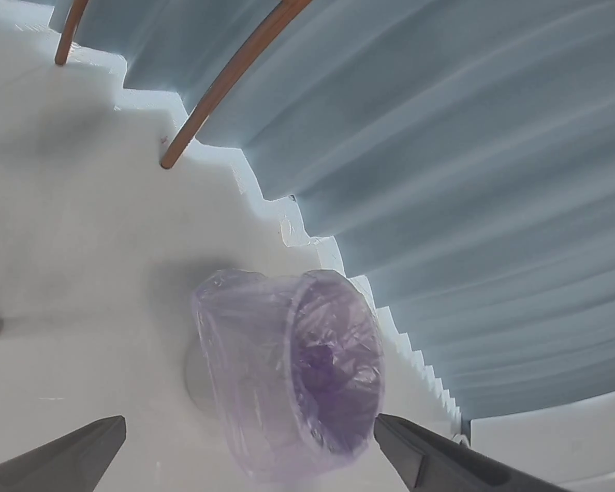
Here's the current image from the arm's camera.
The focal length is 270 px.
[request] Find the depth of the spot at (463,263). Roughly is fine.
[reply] approx. 32 inches
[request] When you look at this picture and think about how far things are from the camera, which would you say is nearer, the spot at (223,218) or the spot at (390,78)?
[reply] the spot at (390,78)
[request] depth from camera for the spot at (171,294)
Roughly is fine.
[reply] approx. 16 inches
